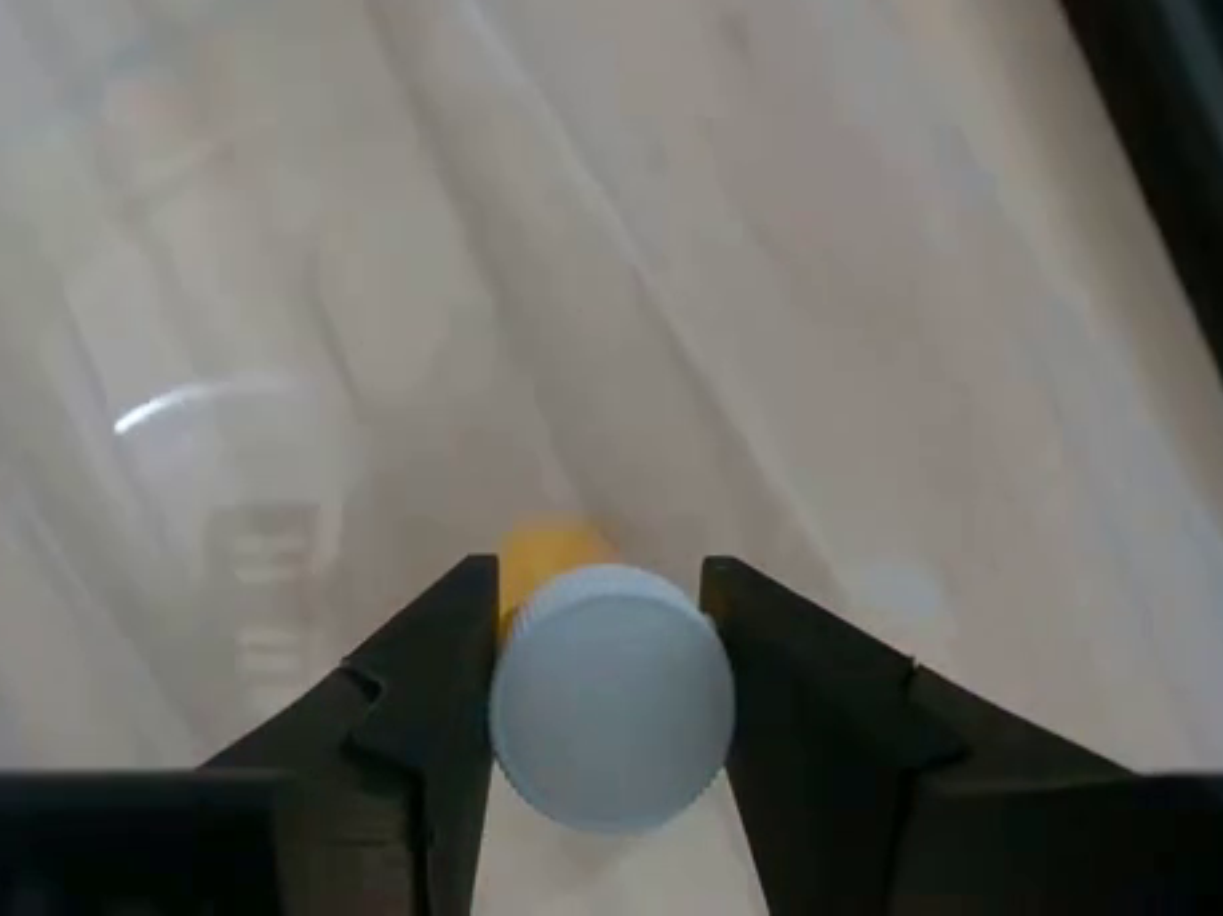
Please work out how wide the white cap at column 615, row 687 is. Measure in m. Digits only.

0.024

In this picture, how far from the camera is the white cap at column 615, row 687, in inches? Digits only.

3.4

